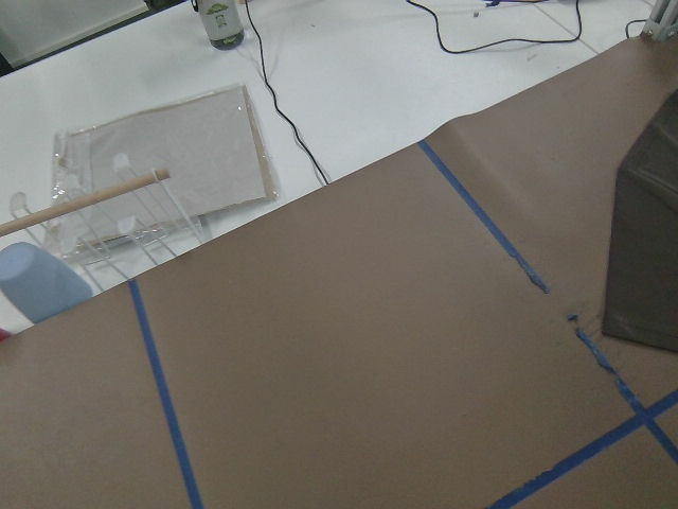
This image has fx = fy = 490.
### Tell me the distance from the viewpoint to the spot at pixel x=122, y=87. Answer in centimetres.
93.0 centimetres.

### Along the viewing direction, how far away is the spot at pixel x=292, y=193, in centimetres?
76.1 centimetres.

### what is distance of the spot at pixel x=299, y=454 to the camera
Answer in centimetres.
47.7 centimetres.

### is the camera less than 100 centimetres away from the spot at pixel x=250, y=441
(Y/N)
Y.

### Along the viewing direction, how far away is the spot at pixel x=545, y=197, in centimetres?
58.4 centimetres.

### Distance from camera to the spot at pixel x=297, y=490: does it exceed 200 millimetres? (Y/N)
Y.

